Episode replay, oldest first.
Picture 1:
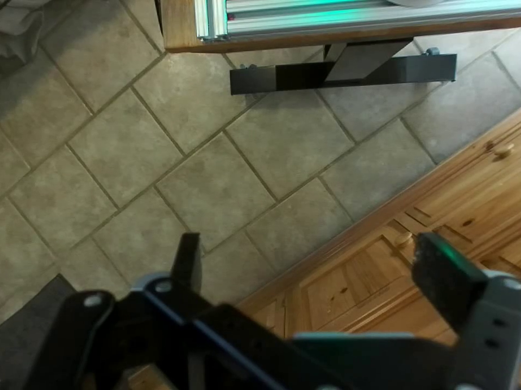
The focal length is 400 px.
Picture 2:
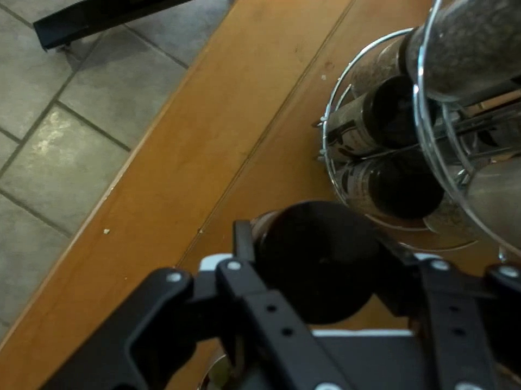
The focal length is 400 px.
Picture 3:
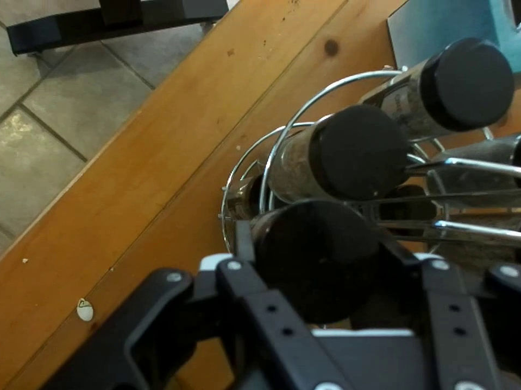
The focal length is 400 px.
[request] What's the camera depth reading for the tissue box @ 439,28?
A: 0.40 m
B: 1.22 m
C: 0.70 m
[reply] A
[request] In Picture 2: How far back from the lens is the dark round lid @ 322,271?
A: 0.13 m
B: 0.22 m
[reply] A
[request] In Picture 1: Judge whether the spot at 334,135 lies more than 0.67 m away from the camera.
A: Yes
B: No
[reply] A
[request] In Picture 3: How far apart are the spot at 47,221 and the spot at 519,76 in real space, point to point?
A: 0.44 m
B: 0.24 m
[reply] A
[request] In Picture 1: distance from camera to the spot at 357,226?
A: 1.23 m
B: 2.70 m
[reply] A
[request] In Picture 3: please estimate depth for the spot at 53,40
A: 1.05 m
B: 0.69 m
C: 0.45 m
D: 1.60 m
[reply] A
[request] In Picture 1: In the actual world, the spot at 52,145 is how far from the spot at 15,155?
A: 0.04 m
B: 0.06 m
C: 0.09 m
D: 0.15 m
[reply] D
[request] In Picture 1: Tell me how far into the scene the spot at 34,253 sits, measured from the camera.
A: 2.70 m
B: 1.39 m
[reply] B
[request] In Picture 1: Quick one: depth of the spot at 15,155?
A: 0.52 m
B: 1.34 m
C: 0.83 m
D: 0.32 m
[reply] B
